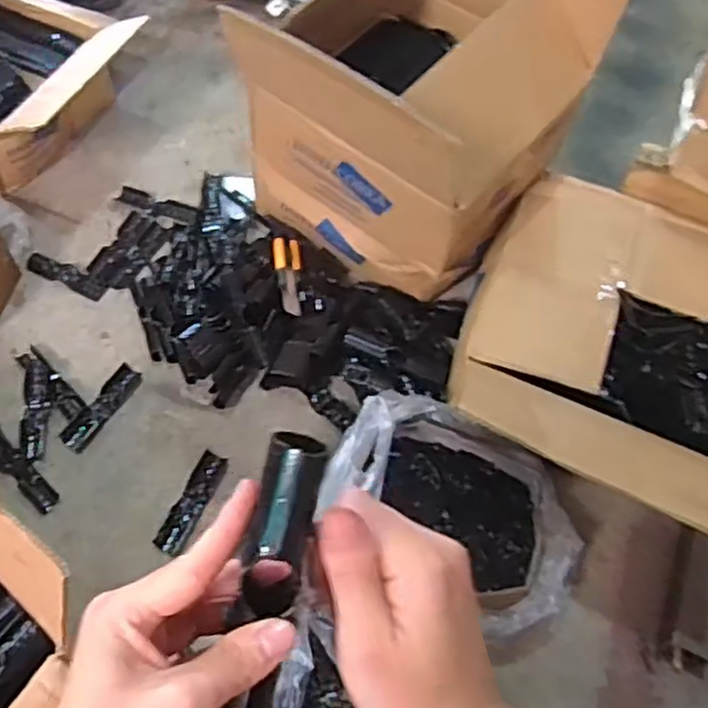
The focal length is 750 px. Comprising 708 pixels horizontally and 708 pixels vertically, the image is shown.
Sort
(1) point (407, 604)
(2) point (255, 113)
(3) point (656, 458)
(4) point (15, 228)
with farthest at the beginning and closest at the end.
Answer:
(4) point (15, 228) → (2) point (255, 113) → (3) point (656, 458) → (1) point (407, 604)

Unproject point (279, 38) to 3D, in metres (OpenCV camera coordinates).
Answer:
(-0.077, -0.325, 0.754)

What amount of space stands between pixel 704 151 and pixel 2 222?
90.4 cm

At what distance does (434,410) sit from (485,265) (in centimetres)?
20.9

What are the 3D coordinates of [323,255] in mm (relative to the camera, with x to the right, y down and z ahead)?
(-46, -140, 1063)

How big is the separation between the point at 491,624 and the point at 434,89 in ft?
1.806

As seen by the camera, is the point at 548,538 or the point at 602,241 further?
the point at 602,241

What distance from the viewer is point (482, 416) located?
2.408 feet

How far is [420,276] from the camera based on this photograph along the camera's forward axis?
95.8cm

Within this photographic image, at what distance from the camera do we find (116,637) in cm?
31.9

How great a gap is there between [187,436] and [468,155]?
46.8 centimetres

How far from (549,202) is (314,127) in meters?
0.312

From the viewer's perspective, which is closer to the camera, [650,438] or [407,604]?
[407,604]

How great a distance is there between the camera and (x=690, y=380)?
0.875m

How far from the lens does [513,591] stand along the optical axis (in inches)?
31.46

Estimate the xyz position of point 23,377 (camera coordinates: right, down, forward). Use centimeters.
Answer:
(-43.7, 3.1, 94.3)

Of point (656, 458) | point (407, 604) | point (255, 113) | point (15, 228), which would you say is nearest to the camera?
point (407, 604)

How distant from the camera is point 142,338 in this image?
3.227 ft

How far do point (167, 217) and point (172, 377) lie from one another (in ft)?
0.886

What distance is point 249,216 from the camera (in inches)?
42.79

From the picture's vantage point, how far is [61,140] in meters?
1.144

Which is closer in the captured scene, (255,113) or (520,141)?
(520,141)

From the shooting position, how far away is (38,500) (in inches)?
33.77
